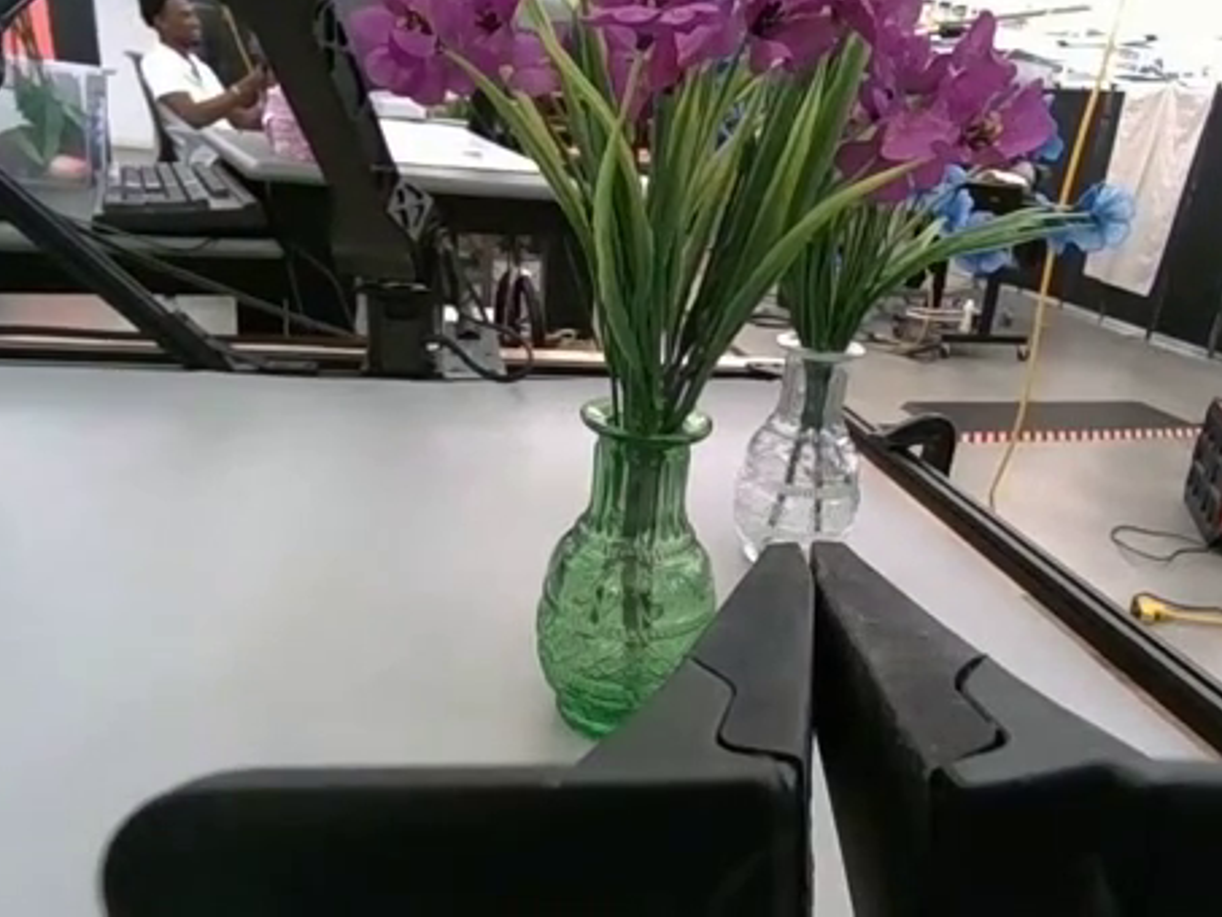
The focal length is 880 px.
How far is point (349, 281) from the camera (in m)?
0.728
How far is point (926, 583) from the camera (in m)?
0.519
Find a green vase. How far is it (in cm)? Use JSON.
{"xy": [624, 605], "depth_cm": 33.6}
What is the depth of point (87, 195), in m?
1.058
